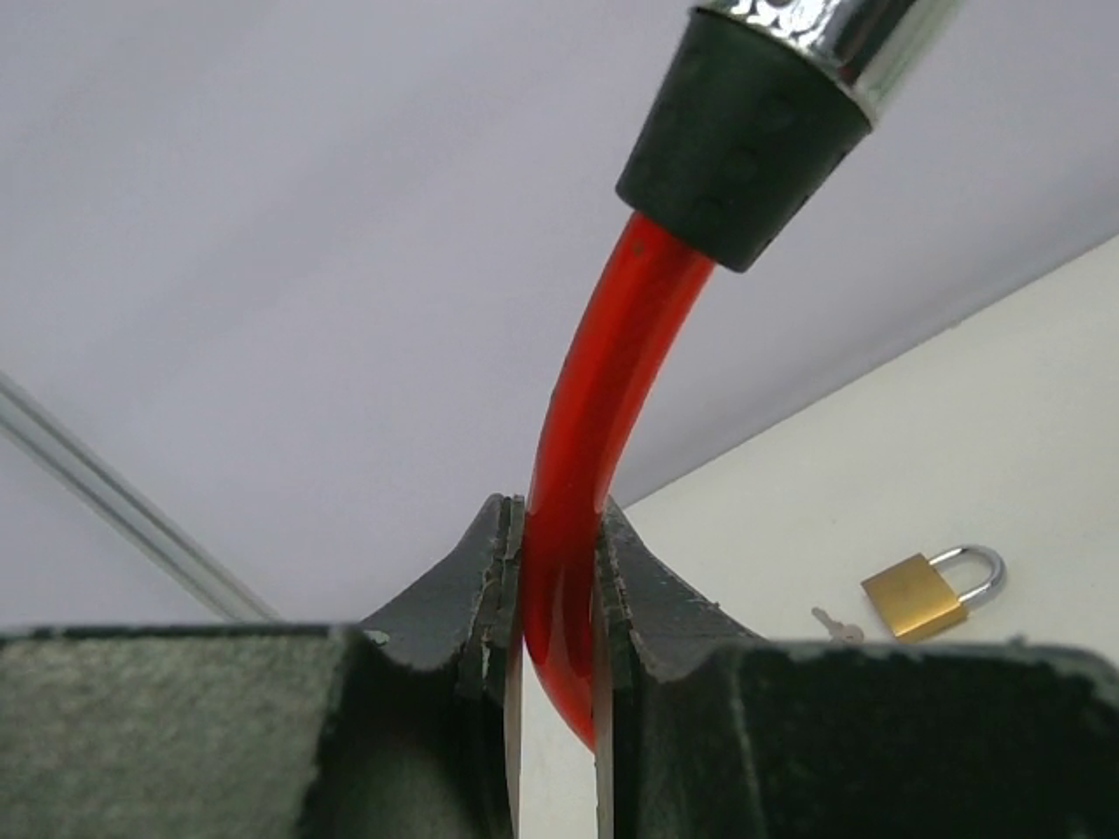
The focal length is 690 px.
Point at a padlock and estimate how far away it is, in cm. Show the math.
Pixel: (915, 602)
Opposite edges: (881, 616), (1000, 557)
Size in pixels = sqrt((1000 - 881)^2 + (616 - 557)^2) = 133 px
True size ≈ 7.3 cm
Depth = focal length * true size / size in pixels = 690 * 7.3 / 133 = 37.9 cm
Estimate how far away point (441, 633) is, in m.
0.07
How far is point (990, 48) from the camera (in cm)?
51.2
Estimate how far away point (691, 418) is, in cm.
65.4
